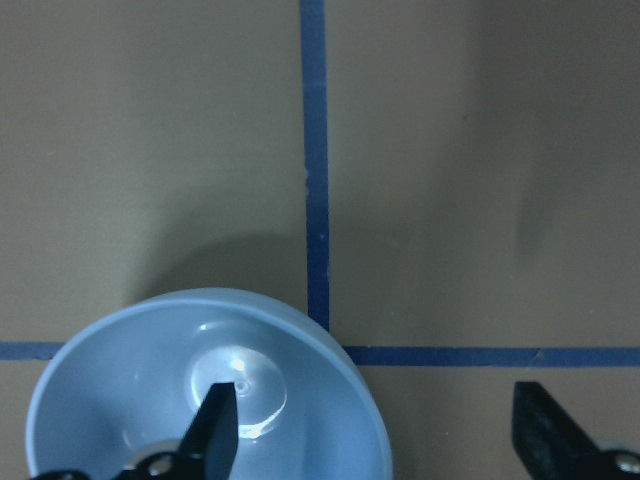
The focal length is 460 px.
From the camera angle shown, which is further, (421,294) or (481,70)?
(421,294)

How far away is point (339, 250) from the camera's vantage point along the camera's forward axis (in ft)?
0.69

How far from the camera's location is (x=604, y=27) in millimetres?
183

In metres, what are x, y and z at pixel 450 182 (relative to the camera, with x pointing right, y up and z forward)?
(0.055, 0.026, 0.201)

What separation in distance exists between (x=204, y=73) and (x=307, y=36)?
46 millimetres

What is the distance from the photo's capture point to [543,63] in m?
0.19

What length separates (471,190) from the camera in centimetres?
20.1

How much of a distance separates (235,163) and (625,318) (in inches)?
7.50

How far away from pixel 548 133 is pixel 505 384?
0.12 m

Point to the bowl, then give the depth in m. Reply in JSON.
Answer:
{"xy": [120, 400], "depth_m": 0.208}

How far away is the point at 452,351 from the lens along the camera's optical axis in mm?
220

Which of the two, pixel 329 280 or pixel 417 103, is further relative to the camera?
pixel 329 280

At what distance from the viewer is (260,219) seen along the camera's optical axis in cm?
21.0

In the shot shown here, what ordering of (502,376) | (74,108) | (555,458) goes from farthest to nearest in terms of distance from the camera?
(502,376)
(74,108)
(555,458)

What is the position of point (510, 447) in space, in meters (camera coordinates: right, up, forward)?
(0.094, -0.103, 0.232)

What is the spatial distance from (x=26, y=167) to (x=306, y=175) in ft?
0.42

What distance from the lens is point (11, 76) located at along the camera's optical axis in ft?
0.66

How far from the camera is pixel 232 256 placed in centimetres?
21.5
